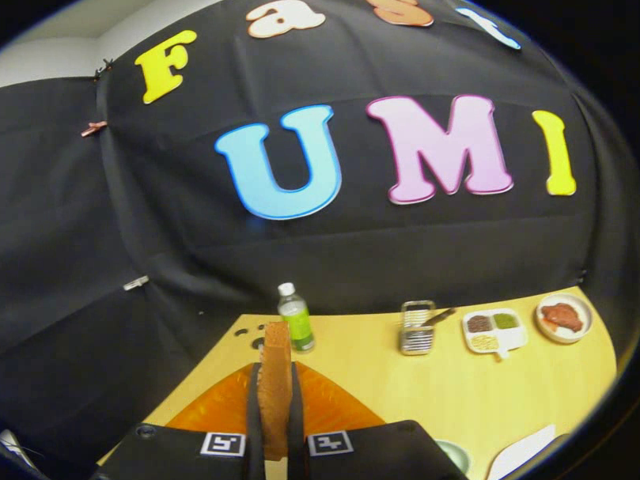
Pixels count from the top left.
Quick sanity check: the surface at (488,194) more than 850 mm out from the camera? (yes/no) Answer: no
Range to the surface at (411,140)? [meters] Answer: roughly 0.544 m
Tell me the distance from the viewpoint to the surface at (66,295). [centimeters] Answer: roughly 48.0 cm
